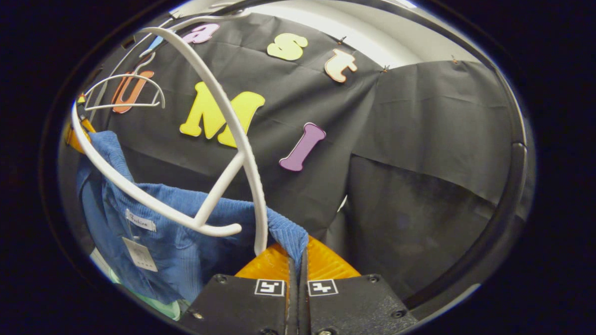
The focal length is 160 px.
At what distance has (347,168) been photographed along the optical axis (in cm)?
88.7

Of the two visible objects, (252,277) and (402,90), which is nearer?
(252,277)

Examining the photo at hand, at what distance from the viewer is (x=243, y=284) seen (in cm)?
5.4

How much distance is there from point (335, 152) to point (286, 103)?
1.246 ft

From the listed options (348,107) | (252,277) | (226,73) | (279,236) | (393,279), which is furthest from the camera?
(348,107)

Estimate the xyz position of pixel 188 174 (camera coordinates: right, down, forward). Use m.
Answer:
(-0.490, 0.033, 0.593)

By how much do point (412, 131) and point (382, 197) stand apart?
1.155 ft

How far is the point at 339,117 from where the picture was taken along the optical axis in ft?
2.596

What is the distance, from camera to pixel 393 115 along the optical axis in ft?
2.148

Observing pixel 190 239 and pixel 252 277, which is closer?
pixel 252 277

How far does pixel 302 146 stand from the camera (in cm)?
76.3

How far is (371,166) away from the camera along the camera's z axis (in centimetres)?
71.6

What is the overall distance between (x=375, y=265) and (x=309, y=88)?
96.4 centimetres

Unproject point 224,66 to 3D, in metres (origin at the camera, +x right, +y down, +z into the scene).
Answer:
(-0.329, -0.528, 0.533)

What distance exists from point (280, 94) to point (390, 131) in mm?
548

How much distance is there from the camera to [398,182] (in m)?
0.556

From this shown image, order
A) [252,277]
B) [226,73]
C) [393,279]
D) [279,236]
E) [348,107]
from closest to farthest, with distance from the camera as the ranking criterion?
[252,277] < [279,236] < [393,279] < [226,73] < [348,107]

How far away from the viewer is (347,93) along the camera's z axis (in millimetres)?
765

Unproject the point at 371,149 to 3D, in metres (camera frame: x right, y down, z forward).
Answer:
(0.370, -0.108, 0.743)

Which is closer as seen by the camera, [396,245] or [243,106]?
[396,245]

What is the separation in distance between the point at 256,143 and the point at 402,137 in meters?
0.652

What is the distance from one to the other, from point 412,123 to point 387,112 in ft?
0.604

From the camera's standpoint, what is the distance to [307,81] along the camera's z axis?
26.55 inches
